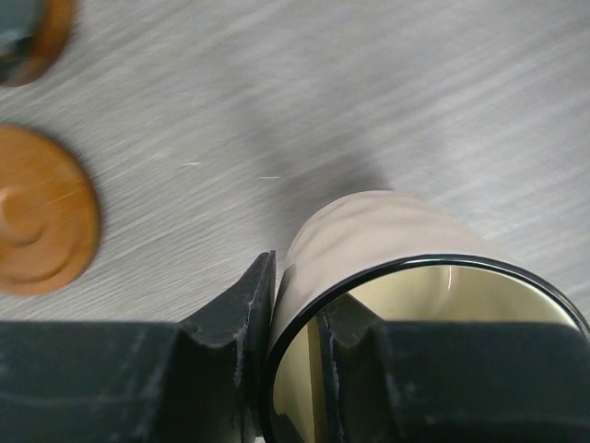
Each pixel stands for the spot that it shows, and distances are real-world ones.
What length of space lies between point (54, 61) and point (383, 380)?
0.854ft

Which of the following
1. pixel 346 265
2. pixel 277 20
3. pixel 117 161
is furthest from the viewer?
pixel 117 161

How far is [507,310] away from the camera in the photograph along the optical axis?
4.86 inches

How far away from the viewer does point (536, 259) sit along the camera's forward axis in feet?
0.717

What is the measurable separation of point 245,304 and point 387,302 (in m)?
0.097

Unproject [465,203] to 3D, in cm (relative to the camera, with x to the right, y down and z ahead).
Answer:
(10.1, -1.1, 21.5)

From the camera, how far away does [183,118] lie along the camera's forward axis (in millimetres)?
216

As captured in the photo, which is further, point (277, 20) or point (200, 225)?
point (200, 225)

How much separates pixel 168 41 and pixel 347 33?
0.338ft

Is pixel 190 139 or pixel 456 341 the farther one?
pixel 190 139

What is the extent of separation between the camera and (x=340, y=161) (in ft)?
0.705

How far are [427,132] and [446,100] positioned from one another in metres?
0.020

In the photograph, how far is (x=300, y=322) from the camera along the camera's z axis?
0.089 m

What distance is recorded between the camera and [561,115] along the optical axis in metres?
0.201

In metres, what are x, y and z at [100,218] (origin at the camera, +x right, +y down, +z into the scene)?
(-0.126, -0.002, 0.230)

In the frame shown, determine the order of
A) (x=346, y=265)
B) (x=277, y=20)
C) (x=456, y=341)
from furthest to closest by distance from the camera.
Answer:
(x=277, y=20) → (x=346, y=265) → (x=456, y=341)

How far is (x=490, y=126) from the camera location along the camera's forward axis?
20.5 centimetres

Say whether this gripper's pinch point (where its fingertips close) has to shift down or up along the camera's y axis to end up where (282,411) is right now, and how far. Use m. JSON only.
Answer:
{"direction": "down", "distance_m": 0.038}

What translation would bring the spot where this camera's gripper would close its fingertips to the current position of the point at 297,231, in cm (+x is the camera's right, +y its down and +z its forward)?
(0.3, -1.2, 7.6)

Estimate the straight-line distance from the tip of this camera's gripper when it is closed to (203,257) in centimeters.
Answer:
10.2

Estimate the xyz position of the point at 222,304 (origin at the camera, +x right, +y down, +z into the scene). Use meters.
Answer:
(-0.019, 0.021, 0.092)

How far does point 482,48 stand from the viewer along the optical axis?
7.76 inches

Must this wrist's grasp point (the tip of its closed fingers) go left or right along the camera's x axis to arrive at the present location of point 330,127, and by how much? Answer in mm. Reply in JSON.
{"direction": "right", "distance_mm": 23}

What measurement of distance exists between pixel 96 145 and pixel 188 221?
73 mm

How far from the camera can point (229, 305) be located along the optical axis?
90mm

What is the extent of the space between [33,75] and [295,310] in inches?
8.82

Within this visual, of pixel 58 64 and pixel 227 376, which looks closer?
pixel 227 376
